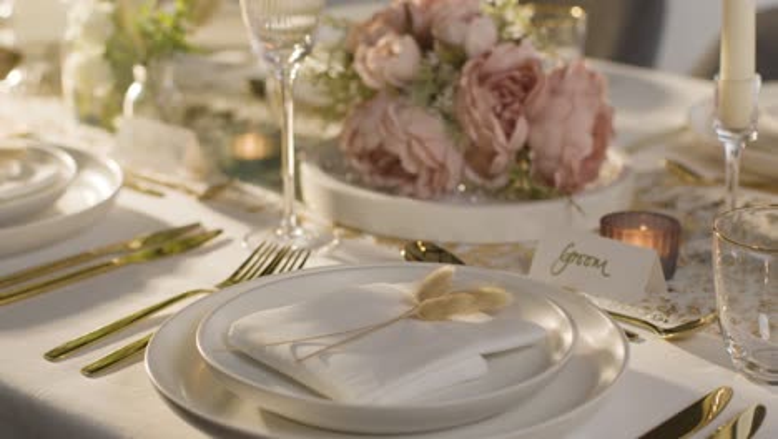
dist the white ceramic tray seen at (x=457, y=212) to the folded white napkin seen at (x=378, y=351):
31 cm
farther from viewpoint the folded white napkin vs point (x=401, y=231):
Point (x=401, y=231)
farthest of the salad plate seen at (x=403, y=414) and the white ceramic tray seen at (x=457, y=212):
The white ceramic tray
the salad plate seen at (x=403, y=414) distance from the gold fork seen at (x=143, y=313):
26 cm
the gold fork seen at (x=143, y=313) camera range:
113 cm
the place card seen at (x=597, y=266) depth estimate:
117 cm
camera-to-point (x=559, y=157) distance:
128 cm
